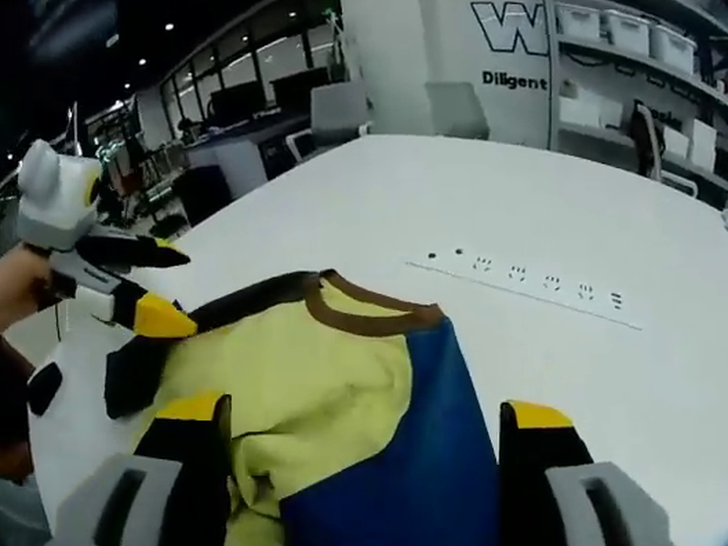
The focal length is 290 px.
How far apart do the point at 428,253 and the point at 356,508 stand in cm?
28.2

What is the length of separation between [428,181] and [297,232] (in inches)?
10.47

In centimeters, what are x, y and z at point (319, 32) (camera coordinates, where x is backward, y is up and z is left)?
(-252.6, 283.8, 51.3)

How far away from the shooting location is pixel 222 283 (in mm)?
358

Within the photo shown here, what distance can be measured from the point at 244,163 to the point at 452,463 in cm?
219.0

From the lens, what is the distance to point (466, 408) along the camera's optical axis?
0.604 ft

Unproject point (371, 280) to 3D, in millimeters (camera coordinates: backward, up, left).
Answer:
(-320, -8, -8)

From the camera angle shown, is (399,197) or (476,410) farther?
(399,197)

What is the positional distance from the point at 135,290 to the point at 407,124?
2.39 metres

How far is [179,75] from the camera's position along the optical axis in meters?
3.81

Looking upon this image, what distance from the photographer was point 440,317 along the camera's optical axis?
255 mm

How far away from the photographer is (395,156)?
683 millimetres

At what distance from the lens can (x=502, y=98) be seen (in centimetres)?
182.5

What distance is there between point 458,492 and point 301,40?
4.02 m

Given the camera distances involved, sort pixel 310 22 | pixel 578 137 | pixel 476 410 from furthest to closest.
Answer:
pixel 310 22 > pixel 578 137 > pixel 476 410

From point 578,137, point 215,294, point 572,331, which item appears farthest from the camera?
point 578,137

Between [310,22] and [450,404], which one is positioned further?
[310,22]

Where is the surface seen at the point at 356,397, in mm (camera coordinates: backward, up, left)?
(-206, -94, 5)

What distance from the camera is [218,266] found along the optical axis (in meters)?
0.39

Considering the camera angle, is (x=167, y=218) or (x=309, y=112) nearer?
(x=309, y=112)

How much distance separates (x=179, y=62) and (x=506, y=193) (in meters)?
6.07

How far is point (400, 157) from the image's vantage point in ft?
2.19

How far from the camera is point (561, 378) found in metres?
0.19
